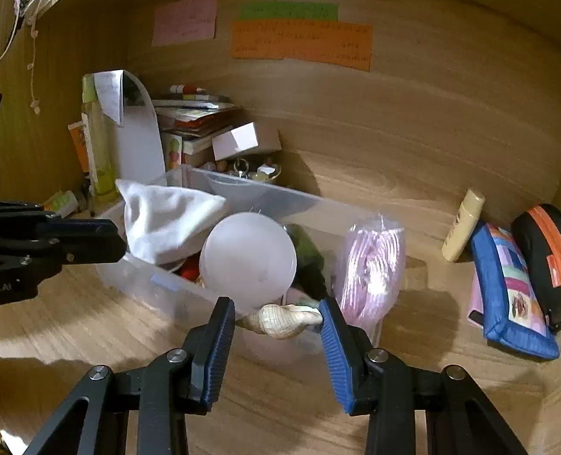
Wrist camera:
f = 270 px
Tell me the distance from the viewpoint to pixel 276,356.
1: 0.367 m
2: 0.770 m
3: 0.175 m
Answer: 3
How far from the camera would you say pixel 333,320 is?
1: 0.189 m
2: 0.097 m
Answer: 2
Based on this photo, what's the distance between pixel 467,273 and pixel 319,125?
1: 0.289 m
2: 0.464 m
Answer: 1
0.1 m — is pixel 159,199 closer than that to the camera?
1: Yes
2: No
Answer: 2
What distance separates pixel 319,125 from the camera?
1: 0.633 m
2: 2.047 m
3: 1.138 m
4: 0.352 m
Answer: 4
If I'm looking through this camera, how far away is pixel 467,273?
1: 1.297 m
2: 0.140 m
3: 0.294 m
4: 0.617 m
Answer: 3
